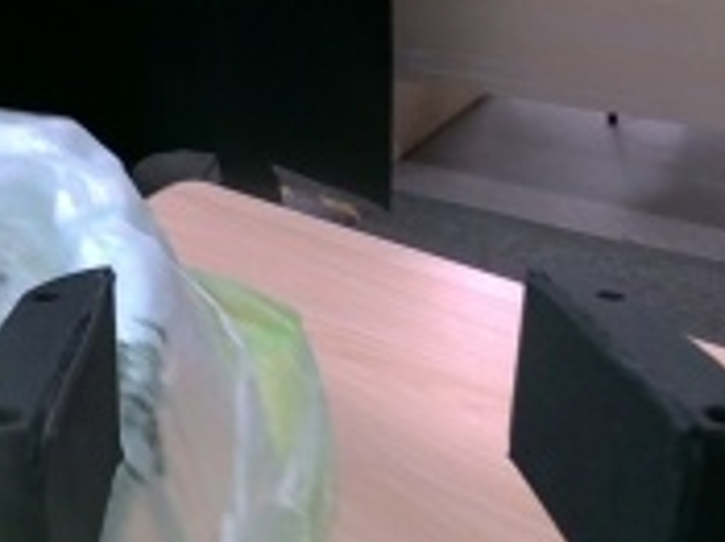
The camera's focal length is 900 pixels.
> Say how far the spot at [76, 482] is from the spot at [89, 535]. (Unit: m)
0.008 m
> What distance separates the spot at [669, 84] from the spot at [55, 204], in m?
1.592 m
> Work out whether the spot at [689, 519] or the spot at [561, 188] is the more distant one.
the spot at [561, 188]
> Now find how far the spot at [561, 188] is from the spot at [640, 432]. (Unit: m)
1.955 m
